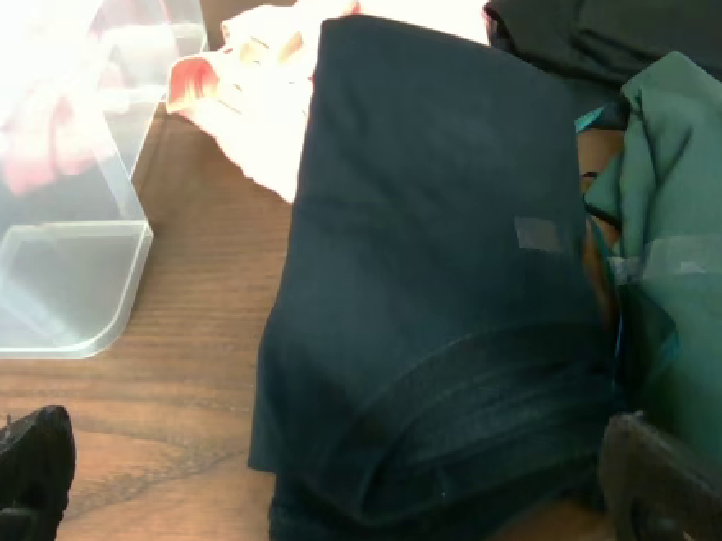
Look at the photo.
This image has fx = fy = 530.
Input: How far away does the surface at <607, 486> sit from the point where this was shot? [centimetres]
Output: It's about 9.6 cm away.
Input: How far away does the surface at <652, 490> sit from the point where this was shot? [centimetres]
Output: It's about 8.3 cm away.
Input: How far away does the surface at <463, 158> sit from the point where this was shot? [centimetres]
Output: It's about 20.5 cm away.
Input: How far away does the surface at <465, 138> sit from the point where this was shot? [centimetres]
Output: It's about 21.0 cm away.
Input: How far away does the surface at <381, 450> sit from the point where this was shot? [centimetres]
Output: It's about 15.7 cm away.
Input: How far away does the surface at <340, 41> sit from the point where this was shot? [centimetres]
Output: It's about 24.2 cm away.
